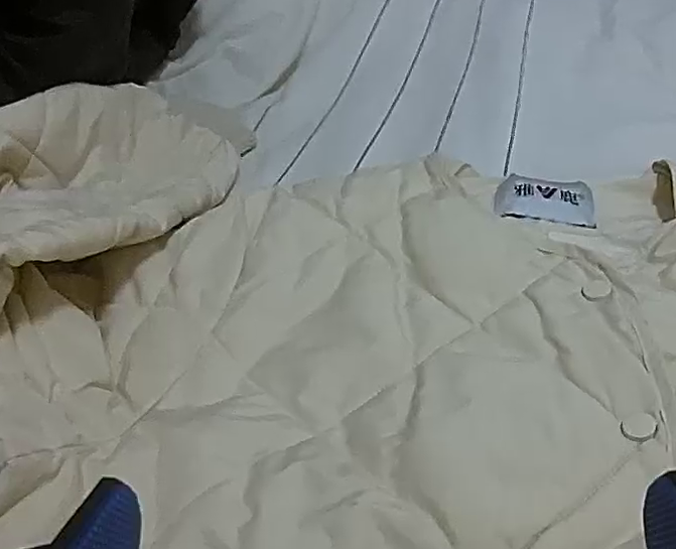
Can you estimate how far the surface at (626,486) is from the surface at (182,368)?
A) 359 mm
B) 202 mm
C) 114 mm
B) 202 mm
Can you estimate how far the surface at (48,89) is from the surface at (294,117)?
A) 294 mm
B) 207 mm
B) 207 mm
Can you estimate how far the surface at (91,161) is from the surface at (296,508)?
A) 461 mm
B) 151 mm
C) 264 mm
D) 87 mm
C) 264 mm
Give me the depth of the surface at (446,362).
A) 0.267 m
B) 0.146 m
A) 0.267 m
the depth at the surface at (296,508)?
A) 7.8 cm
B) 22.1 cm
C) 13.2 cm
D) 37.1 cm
B) 22.1 cm
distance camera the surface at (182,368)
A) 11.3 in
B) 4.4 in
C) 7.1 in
A) 11.3 in
